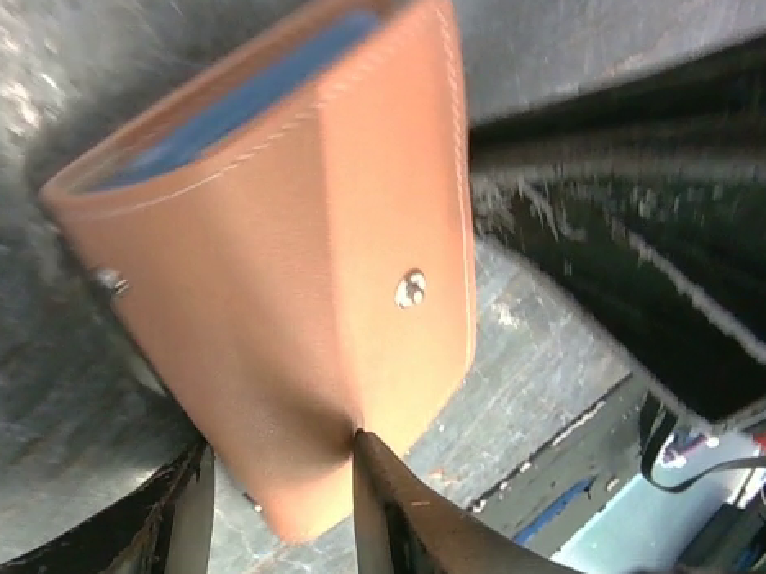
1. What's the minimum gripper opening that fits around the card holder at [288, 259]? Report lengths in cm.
7.6 cm.
